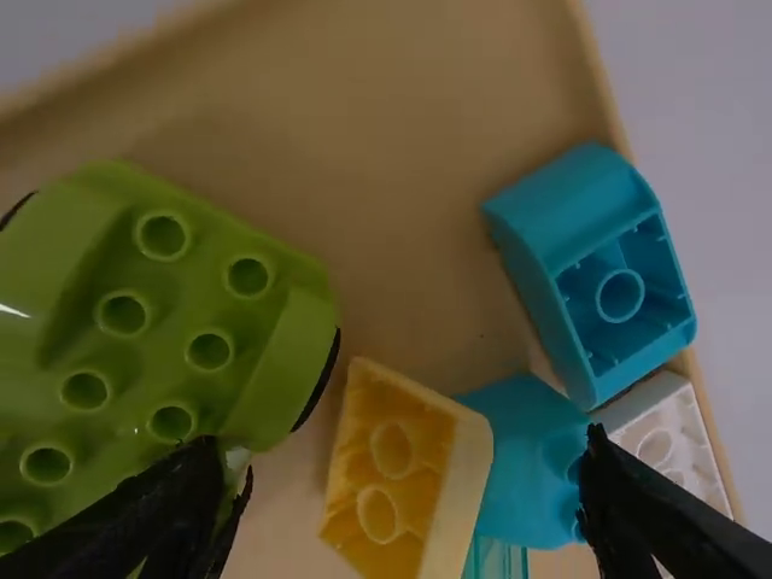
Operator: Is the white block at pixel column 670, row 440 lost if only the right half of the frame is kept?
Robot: no
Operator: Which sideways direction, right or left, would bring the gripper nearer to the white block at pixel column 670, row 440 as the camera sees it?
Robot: right
